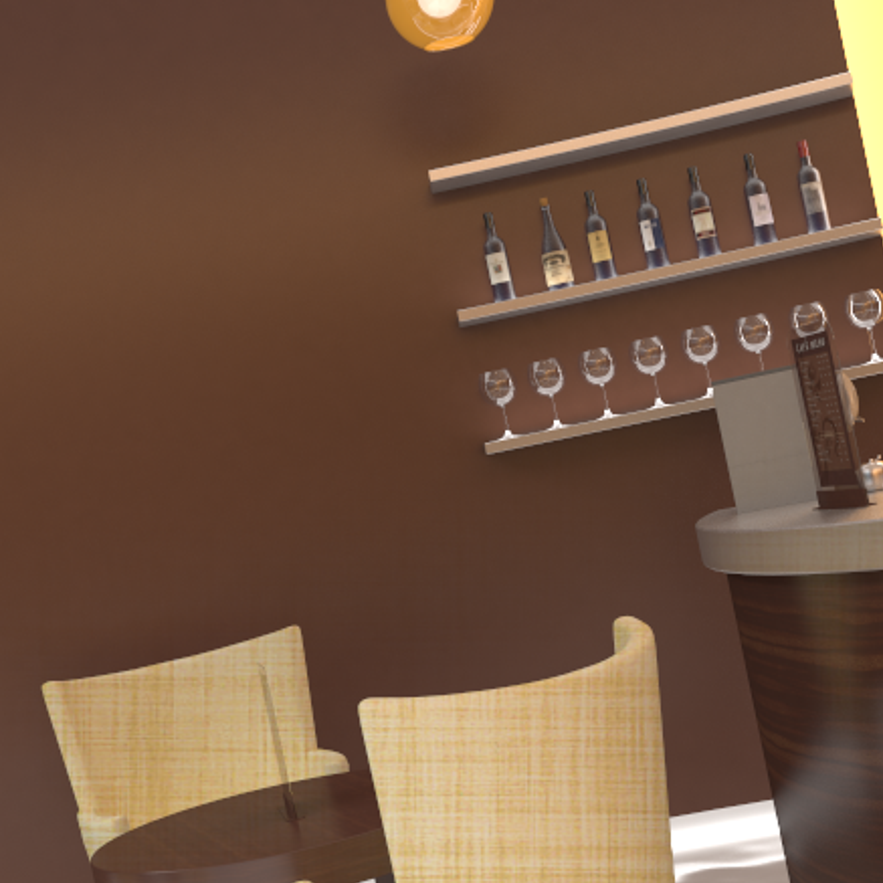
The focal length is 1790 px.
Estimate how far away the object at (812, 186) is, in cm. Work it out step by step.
Edges: (801, 140), (819, 231)
Real span ≈ 28.8 cm
Span in the image = sqrt((819 - 801)^2 + (231 - 140)^2) = 93 px
Distance = focal length * real span / span in the image = 1790 * 28.8 / 93 = 554.3 cm
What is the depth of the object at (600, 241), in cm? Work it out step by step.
Edges: (587, 190), (606, 279)
Real span ≈ 28.9 cm
Span in the image = sqrt((606 - 587)^2 + (279 - 190)^2) = 91 px
Distance = focal length * real span / span in the image = 1790 * 28.9 / 91 = 568.5 cm
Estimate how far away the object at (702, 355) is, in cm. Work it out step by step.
Edges: (691, 327), (712, 397)
Real span ≈ 22.9 cm
Span in the image = sqrt((712 - 691)^2 + (397 - 327)^2) = 73 px
Distance = focal length * real span / span in the image = 1790 * 22.9 / 73 = 561.5 cm
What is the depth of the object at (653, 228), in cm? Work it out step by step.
Edges: (641, 178), (658, 267)
Real span ≈ 28.7 cm
Span in the image = sqrt((658 - 641)^2 + (267 - 178)^2) = 91 px
Distance = focal length * real span / span in the image = 1790 * 28.7 / 91 = 564.5 cm
